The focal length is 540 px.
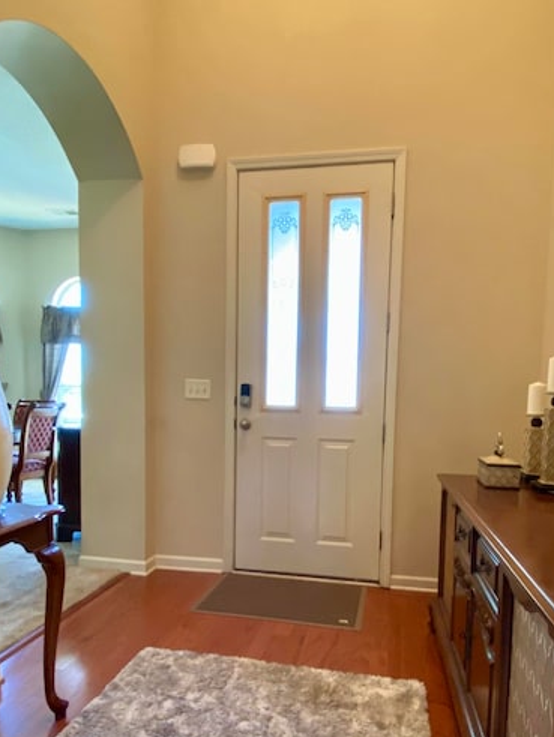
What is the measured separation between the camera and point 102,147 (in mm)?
3098

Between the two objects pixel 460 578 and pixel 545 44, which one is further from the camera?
pixel 545 44

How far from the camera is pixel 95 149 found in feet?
10.2

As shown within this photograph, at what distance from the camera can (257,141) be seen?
10.5ft

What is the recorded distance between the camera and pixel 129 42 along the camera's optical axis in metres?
3.07

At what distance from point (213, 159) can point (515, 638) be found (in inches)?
112

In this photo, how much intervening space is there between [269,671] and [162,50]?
10.8ft

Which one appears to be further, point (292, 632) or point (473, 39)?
point (473, 39)

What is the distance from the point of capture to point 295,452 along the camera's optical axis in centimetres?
307

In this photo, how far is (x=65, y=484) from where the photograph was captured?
3.70 m

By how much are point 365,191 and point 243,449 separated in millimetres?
1568

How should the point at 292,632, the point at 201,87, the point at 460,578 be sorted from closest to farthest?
the point at 460,578 < the point at 292,632 < the point at 201,87

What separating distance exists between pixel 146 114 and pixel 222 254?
2.84ft

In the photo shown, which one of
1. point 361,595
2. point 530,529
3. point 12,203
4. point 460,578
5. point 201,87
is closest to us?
point 530,529

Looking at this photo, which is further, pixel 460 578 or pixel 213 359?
pixel 213 359

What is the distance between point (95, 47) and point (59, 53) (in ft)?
0.74

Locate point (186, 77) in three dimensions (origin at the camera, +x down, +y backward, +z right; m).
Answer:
(-1.60, -3.31, -0.50)

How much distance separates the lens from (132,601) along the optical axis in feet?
8.82

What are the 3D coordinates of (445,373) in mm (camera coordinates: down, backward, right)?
(44, -2929, 915)

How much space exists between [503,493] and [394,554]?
1221 mm

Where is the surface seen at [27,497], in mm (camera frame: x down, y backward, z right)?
(1343, -5477, -2512)

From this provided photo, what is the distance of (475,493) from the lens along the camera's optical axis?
74.3 inches

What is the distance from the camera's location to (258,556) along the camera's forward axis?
310cm
